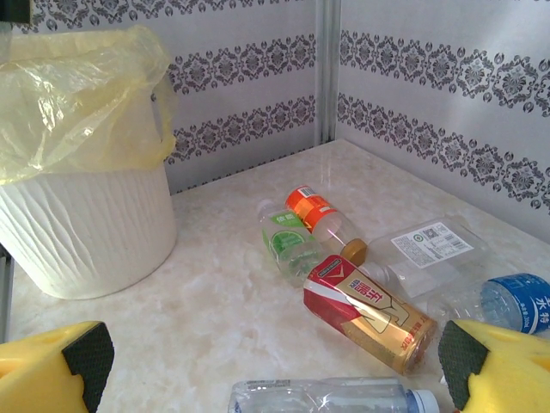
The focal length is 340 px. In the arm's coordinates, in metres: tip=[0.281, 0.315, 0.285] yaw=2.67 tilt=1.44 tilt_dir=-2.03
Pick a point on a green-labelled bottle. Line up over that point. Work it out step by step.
Green-labelled bottle: at (292, 241)
Spot straight below the gripper: below the image
Gap right in the image: about 0.011 m
Gap up in the image: about 0.296 m
Image right, in the arm's axes = (cos(yaw), sin(yaw)) = (cos(2.67), sin(2.67)) = (-0.891, 0.454)
Image up, in the arm's axes = (-sin(yaw), cos(yaw)) = (-0.454, -0.891)
Move = gap right * image right + gap up * image up = 0.011 * (-0.891, 0.454) + 0.296 * (-0.454, -0.891) = (-0.144, -0.259) m
New position = tip + move = (0.281, 0.315) + (-0.144, -0.259) = (0.137, 0.056) m
Length of the move = sqrt((-0.144)^2 + (-0.259)^2) = 0.296 m
Lined up to begin with (within 0.02 m)? 0.296 >= 0.02, so no
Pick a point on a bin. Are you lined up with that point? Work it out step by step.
Bin: at (77, 181)
Spot straight below the gripper: below the image
Gap right in the image: about -0.219 m
Gap up in the image: about 0.261 m
Image right, in the arm's axes = (cos(yaw), sin(yaw)) = (cos(2.67), sin(2.67)) = (-0.891, 0.454)
Image up, in the arm's axes = (-sin(yaw), cos(yaw)) = (-0.454, -0.891)
Move = gap right * image right + gap up * image up = -0.219 * (-0.891, 0.454) + 0.261 * (-0.454, -0.891) = (0.077, -0.332) m
New position = tip + move = (0.281, 0.315) + (0.077, -0.332) = (0.358, -0.017) m
Length of the move = sqrt(0.077^2 + (-0.332)^2) = 0.341 m
Lined up (within 0.02 m)? 0.341 >= 0.02, so no
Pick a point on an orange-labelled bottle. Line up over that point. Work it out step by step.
Orange-labelled bottle: at (314, 211)
Spot straight below the gripper: below the image
Gap right in the image: about 0.046 m
Gap up in the image: about 0.360 m
Image right, in the arm's axes = (cos(yaw), sin(yaw)) = (cos(2.67), sin(2.67)) = (-0.891, 0.454)
Image up, in the arm's axes = (-sin(yaw), cos(yaw)) = (-0.454, -0.891)
Move = gap right * image right + gap up * image up = 0.046 * (-0.891, 0.454) + 0.360 * (-0.454, -0.891) = (-0.204, -0.300) m
New position = tip + move = (0.281, 0.315) + (-0.204, -0.300) = (0.077, 0.015) m
Length of the move = sqrt((-0.204)^2 + (-0.300)^2) = 0.363 m
Lined up to begin with (within 0.02 m)? 0.363 >= 0.02, so no
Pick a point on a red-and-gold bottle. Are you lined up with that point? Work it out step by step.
Red-and-gold bottle: at (369, 311)
Spot straight below the gripper: below the image
Gap right in the image: about 0.085 m
Gap up in the image: about 0.174 m
Image right, in the arm's axes = (cos(yaw), sin(yaw)) = (cos(2.67), sin(2.67)) = (-0.891, 0.454)
Image up, in the arm's axes = (-sin(yaw), cos(yaw)) = (-0.454, -0.891)
Move = gap right * image right + gap up * image up = 0.085 * (-0.891, 0.454) + 0.174 * (-0.454, -0.891) = (-0.155, -0.116) m
New position = tip + move = (0.281, 0.315) + (-0.155, -0.116) = (0.126, 0.199) m
Length of the move = sqrt((-0.155)^2 + (-0.116)^2) = 0.194 m
Lined up (within 0.02 m)? 0.194 >= 0.02, so no
